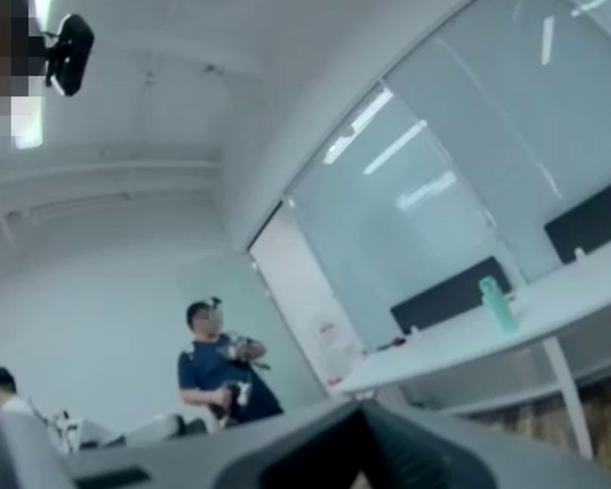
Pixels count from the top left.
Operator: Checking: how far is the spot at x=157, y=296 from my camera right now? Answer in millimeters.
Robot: About 2407 mm.
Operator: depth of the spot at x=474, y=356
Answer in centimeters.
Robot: The spot at x=474, y=356 sits about 68.0 cm away.
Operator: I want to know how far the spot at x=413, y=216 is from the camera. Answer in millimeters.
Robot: Around 1427 mm.
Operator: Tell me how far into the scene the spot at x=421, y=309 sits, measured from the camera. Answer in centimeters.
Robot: Looks like 138.4 cm.
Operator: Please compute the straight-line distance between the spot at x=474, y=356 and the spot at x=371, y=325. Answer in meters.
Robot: Around 1.095 m.
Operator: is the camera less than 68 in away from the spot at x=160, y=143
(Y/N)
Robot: N.
